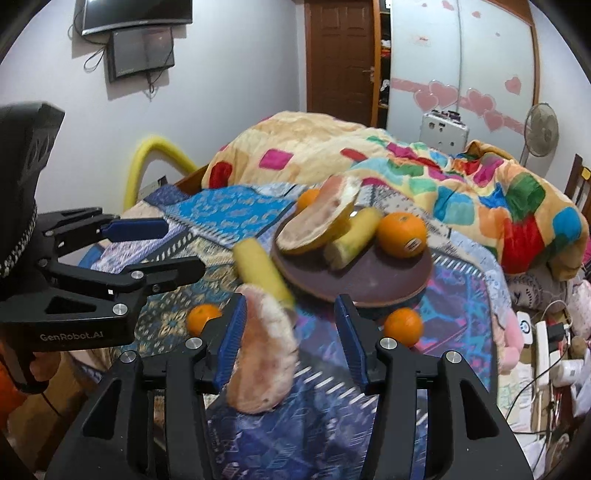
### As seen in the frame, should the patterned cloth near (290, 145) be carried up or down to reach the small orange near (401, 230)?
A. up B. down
B. down

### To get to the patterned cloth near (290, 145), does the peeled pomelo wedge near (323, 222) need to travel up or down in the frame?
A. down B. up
B. up

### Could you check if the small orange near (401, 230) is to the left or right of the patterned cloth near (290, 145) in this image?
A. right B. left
A. right

